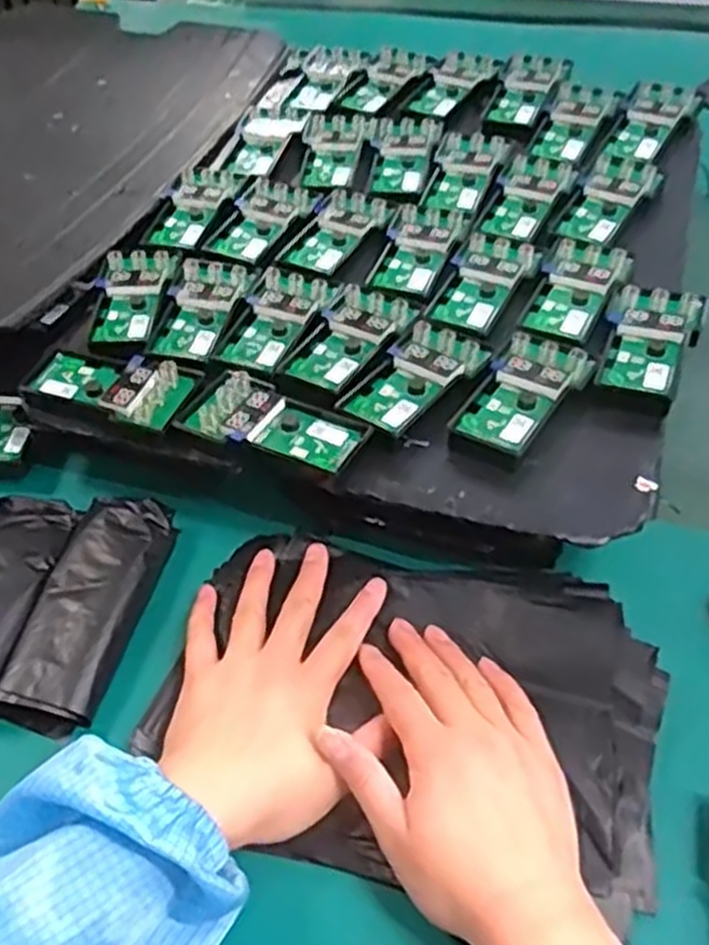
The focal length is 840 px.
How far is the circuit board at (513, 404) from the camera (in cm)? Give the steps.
Edges: (559, 342), (481, 448)
Physical size ≈ 8.4 cm
Apparent size = √((559 − 481)² + (448 − 342)²) = 132 px
Distance = focal length × physical size ÷ apparent size = 840 × 8.4 ÷ 132 = 53.5 cm
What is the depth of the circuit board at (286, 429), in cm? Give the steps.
Edges: (203, 396), (349, 460)
Physical size ≈ 10.2 cm
Apparent size = √((349 − 203)² + (460 − 396)²) = 159 px
Distance = focal length × physical size ÷ apparent size = 840 × 10.2 ÷ 159 = 53.9 cm
